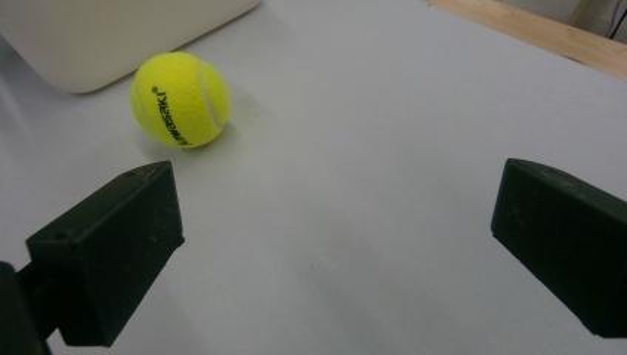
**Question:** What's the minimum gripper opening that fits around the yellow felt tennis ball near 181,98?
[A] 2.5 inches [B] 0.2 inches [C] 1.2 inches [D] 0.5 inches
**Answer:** A

